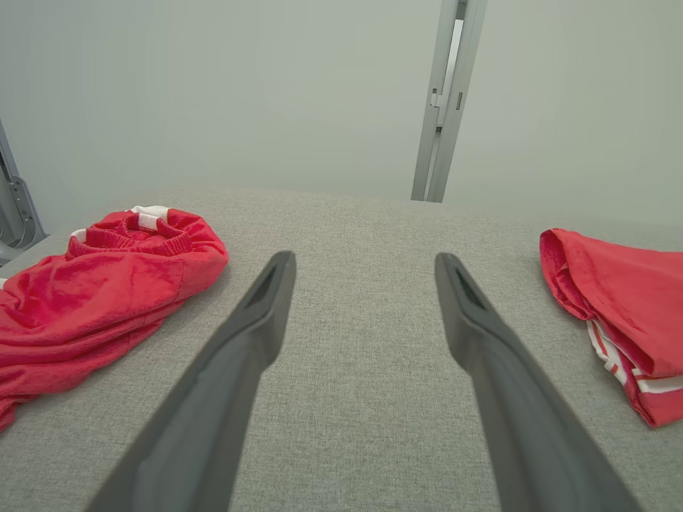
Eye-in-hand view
### How far apart are the point at (661, 134) and the point at (273, 306) in real space, point to point in centimetres? Reply in plain English.
The actual distance between the point at (661, 134) and the point at (273, 306) is close to 103cm.

### is the camera less than 20cm away from the point at (517, 262)
Return a boolean.
false

### camera to the point at (551, 89) distance pls
Give it in centimetres. Reply in plain English.
From the viewpoint of this photo, the point at (551, 89) is 70cm away.

### Let me know the depth of the point at (619, 33). Give it in centimetres. Reply in plain English.
The point at (619, 33) is at a depth of 64cm.

### Out of the point at (273, 306) and the point at (661, 134), which is closer in? Reply in plain English.
Between the point at (273, 306) and the point at (661, 134), the one that comes first in depth is the point at (273, 306).

